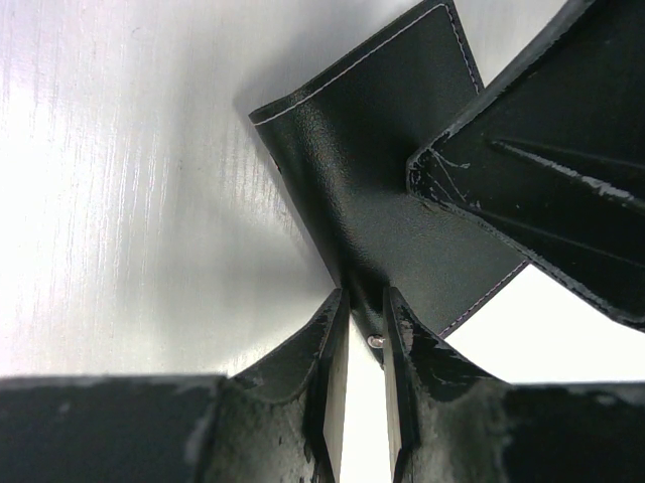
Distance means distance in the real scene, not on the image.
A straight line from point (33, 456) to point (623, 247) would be 0.091 metres long.
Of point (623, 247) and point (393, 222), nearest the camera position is point (623, 247).
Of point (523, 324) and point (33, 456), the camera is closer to point (33, 456).
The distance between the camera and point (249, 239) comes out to 0.139 metres.
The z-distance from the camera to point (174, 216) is 0.129 metres.
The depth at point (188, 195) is 0.129 metres.
